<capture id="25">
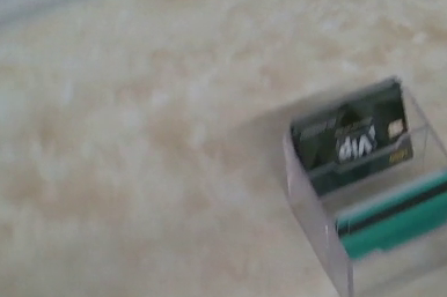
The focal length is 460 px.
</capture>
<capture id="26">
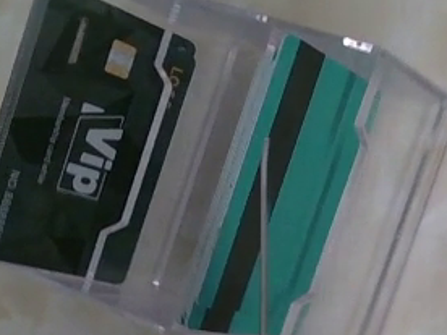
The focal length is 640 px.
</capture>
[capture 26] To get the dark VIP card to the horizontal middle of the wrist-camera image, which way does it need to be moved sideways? right
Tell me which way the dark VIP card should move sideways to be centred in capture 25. left
